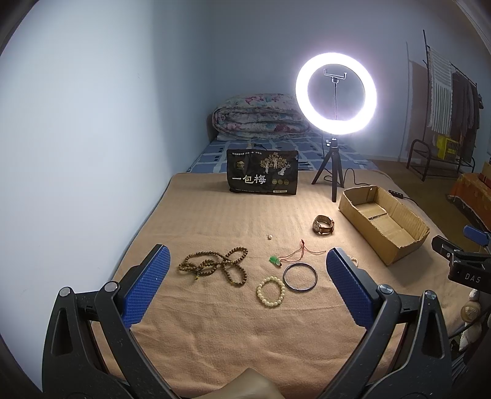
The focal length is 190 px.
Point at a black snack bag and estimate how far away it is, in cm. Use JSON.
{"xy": [253, 171], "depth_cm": 62.3}
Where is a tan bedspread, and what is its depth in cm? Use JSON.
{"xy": [202, 331], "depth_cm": 25.5}
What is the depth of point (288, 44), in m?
1.27
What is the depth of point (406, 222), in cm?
40.2
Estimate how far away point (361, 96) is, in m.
0.46
